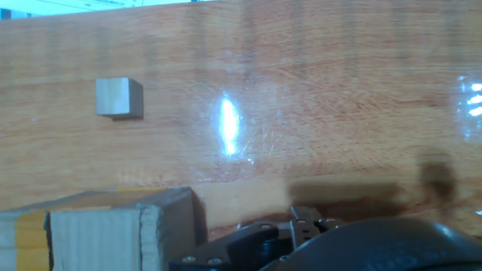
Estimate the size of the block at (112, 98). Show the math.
Real size: about 3.8 cm
Edges: (96, 99), (142, 97)
Size in pixels = sqrt((142 - 96)^2 + (99 - 97)^2) = 46 px
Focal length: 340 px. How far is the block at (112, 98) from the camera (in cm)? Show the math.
Depth = focal length * real size / size in pixels = 340 * 3.8 / 46 = 28.1 cm
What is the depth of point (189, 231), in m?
0.268
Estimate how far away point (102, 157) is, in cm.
31.0
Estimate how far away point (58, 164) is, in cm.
31.1
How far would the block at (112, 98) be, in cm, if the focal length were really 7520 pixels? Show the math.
Depth = focal length * real size / size in pixels = 7520 * 3.8 / 46 = 621.2 cm
